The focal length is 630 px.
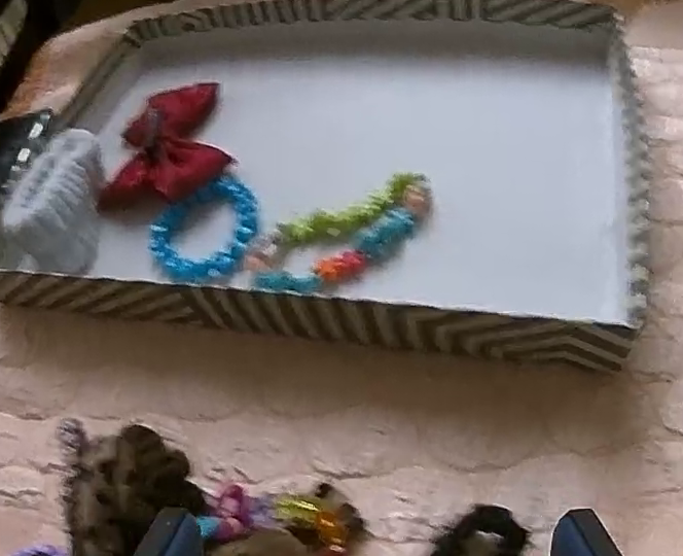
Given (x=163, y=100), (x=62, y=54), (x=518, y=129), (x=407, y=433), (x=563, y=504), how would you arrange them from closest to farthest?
1. (x=563, y=504)
2. (x=407, y=433)
3. (x=518, y=129)
4. (x=163, y=100)
5. (x=62, y=54)

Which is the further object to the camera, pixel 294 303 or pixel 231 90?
pixel 231 90

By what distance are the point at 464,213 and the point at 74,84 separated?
326mm

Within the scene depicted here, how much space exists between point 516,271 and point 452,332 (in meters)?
0.054

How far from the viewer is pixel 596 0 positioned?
0.375m

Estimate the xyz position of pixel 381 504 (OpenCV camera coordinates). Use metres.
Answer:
(0.014, 0.081, 0.219)

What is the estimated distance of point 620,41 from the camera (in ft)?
0.992

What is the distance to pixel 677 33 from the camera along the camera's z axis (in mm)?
355

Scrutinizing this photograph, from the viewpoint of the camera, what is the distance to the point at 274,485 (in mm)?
232

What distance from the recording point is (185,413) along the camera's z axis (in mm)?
259

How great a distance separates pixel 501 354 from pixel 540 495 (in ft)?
0.183

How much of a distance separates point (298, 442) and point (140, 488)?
0.064 metres

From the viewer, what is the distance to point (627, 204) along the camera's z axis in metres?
0.253

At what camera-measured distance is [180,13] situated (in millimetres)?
403

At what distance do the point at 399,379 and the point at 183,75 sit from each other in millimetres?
273

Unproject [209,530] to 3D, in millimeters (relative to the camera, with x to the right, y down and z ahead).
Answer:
(-47, 86, 204)

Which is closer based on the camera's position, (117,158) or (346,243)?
(346,243)

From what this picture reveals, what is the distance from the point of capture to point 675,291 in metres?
0.248

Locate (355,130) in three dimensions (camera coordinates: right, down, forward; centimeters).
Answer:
(0.7, -8.0, 33.9)

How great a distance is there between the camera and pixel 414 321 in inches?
9.10

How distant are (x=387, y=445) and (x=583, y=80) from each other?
23.6 centimetres

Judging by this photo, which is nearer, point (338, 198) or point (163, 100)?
point (338, 198)

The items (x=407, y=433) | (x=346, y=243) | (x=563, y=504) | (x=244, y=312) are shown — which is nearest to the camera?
(x=563, y=504)
